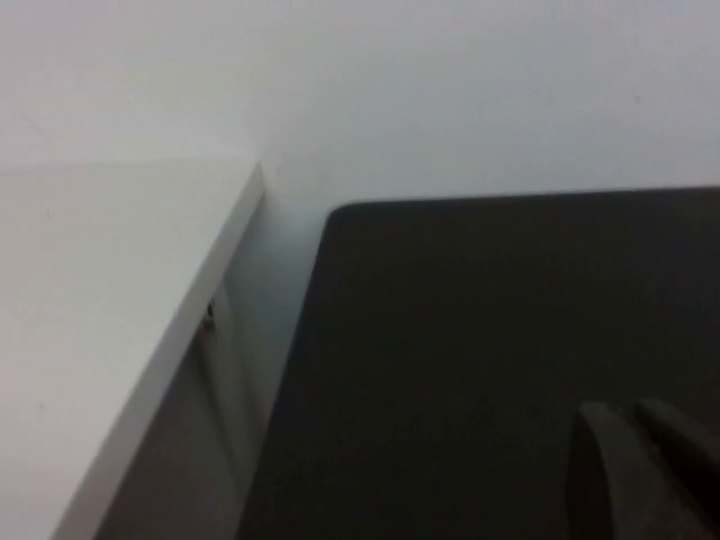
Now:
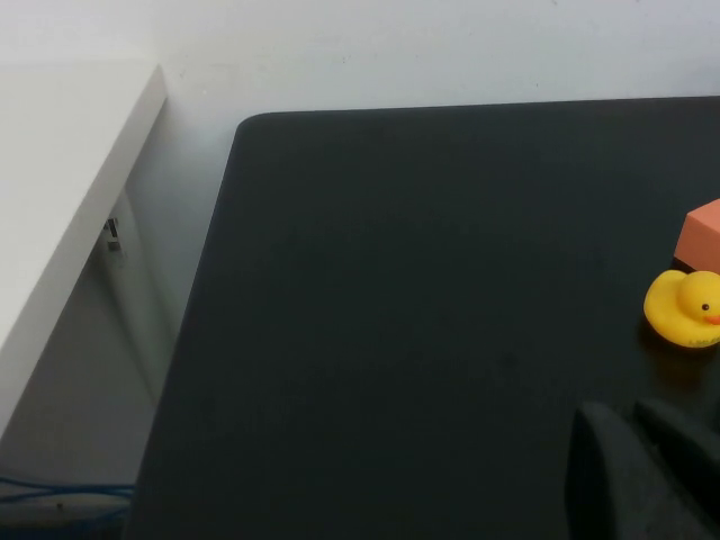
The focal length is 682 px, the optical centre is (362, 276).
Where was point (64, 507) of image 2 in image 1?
out of view
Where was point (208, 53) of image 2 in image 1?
[303, 150]
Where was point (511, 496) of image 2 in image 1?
out of view
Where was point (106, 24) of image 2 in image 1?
[213, 127]
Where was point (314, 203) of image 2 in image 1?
[400, 288]
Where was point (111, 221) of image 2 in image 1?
[210, 303]
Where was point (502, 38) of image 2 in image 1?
[583, 130]
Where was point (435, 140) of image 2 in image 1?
[518, 227]
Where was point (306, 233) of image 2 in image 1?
[393, 318]
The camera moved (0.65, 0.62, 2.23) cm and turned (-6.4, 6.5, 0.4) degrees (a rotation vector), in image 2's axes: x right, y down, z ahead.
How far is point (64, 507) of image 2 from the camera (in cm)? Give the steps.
Match in image 1: out of view, so can't triangulate
Estimated depth: about 124.9 cm
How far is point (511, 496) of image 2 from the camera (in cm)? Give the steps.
Match in image 1: out of view, so can't triangulate
Estimated depth: about 35.2 cm
